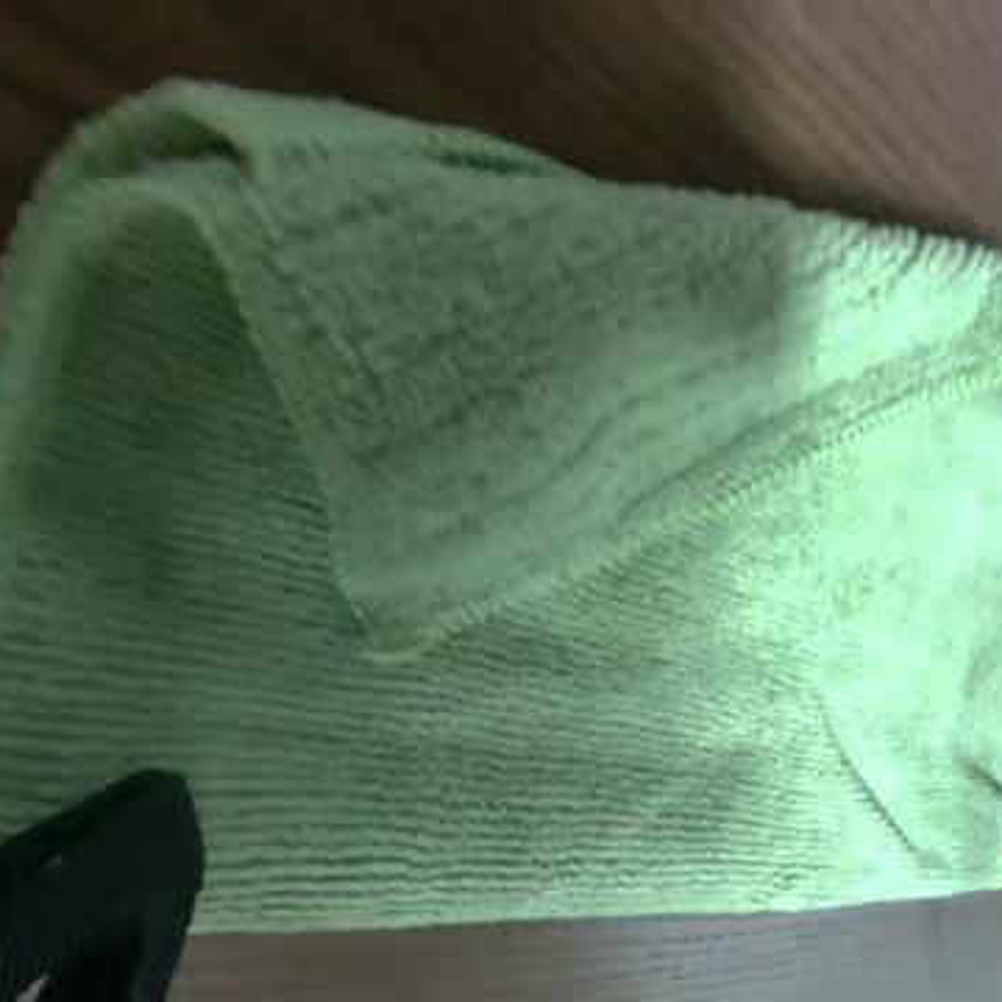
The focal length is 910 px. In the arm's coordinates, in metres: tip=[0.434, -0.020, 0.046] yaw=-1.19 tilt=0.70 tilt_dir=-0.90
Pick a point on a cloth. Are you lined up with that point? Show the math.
Cloth: pixel (535, 513)
Going straight down, the gripper lands at: (397, 672)
Gap right in the image ≈ 0.015 m
Gap up in the image ≈ 0.024 m
Image right, in the arm's axes = (cos(yaw), sin(yaw)) = (cos(-1.19), sin(-1.19)) = (0.372, -0.928)
Image up, in the arm's axes = (-sin(yaw), cos(yaw)) = (0.928, 0.372)
Move = gap right × image right + gap up × image up = 0.015 × (0.372, -0.928) + 0.024 × (0.928, 0.372) = (0.028, -0.005) m
Goal = tip + move = (0.434, -0.020) + (0.028, -0.005) = (0.462, -0.025) m
Distance to move = √(0.028² + (-0.005)²) = 0.028 m
Lined up (within 0.02 m)? 0.028 ≥ 0.02, so no
